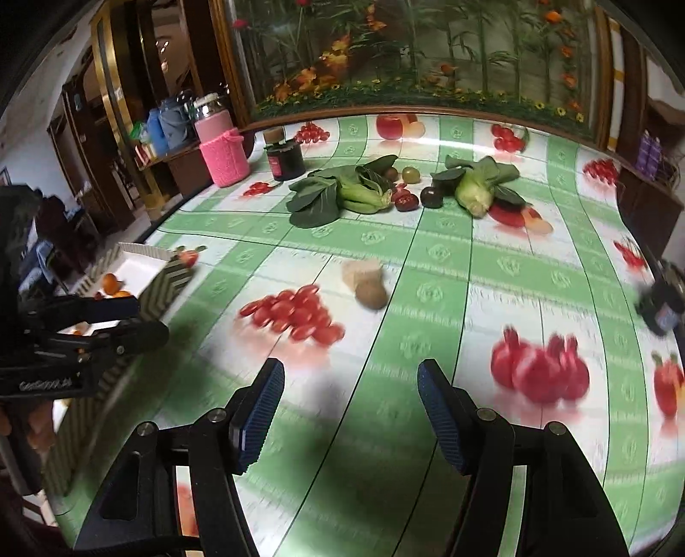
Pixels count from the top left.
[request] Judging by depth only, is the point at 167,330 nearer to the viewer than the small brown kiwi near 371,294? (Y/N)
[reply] Y
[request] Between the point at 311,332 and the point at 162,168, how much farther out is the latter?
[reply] 130.4 cm
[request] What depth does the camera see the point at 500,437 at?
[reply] 6.1 cm
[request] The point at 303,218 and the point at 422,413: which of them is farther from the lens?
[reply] the point at 303,218
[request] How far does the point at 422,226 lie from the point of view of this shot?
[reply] 26.3 cm
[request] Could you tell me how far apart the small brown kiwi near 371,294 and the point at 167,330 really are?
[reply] 14.4 cm
